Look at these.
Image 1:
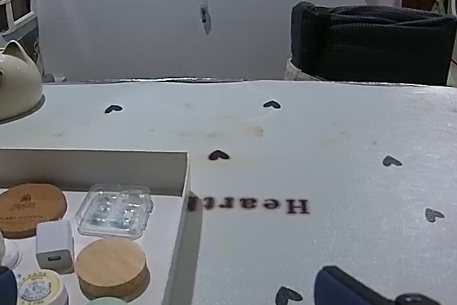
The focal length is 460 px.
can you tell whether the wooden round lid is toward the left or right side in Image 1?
left
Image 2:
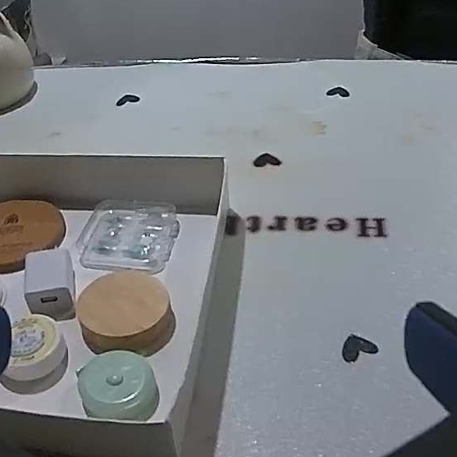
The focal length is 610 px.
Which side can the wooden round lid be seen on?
left
